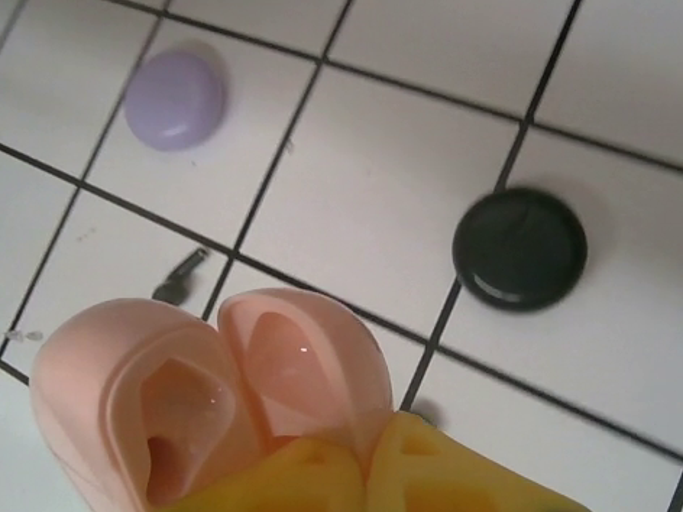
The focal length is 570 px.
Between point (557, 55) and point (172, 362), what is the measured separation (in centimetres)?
21.7

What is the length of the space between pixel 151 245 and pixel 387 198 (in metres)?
0.118

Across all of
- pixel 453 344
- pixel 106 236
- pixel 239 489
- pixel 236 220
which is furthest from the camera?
pixel 106 236

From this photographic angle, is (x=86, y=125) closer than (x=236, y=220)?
No

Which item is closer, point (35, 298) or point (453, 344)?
point (453, 344)

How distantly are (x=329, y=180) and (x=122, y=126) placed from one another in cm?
12.0

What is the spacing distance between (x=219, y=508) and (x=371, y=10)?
0.248 m

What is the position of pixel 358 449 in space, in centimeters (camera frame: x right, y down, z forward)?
(0.2, 2.7, 8.0)

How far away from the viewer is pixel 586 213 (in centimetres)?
22.2

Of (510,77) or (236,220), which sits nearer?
(510,77)

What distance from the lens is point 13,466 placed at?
0.280m

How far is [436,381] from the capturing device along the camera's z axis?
0.747ft

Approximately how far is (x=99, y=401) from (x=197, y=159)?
0.225 metres

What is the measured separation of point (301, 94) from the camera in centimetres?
26.9

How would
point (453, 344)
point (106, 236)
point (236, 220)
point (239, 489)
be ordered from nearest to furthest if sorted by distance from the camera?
point (239, 489)
point (453, 344)
point (236, 220)
point (106, 236)

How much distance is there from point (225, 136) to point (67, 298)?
11.4 centimetres

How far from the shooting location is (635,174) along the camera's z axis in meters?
0.219

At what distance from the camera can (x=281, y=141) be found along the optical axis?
0.268 meters

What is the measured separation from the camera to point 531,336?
220 millimetres

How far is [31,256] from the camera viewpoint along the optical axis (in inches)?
11.80

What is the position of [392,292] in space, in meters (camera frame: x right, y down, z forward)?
(0.022, 0.015, 0.239)

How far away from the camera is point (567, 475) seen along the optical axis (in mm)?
208

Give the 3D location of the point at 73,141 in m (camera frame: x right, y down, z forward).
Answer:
(-0.143, -0.061, 0.305)
